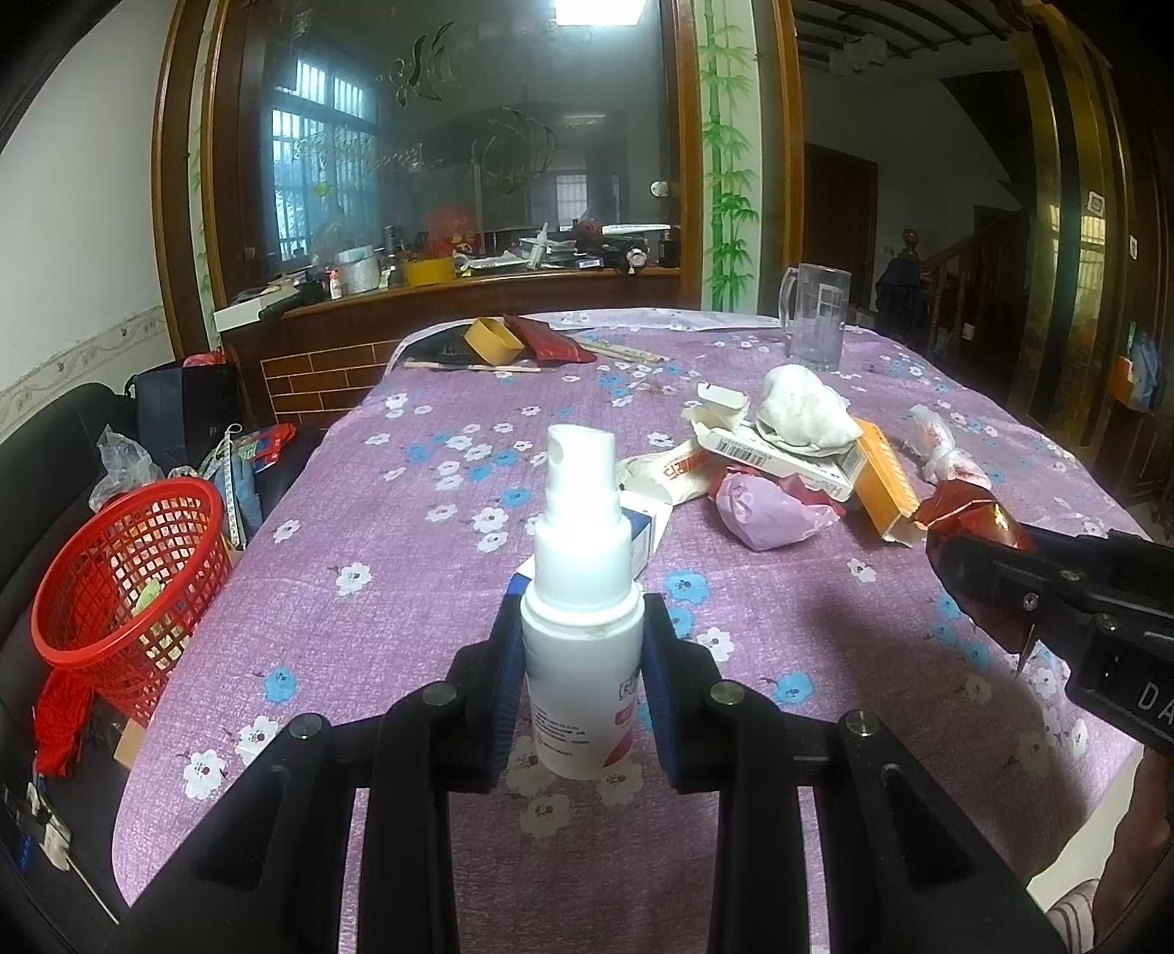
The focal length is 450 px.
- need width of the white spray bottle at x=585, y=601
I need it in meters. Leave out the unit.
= 0.028
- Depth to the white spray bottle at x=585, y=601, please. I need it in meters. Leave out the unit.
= 0.094
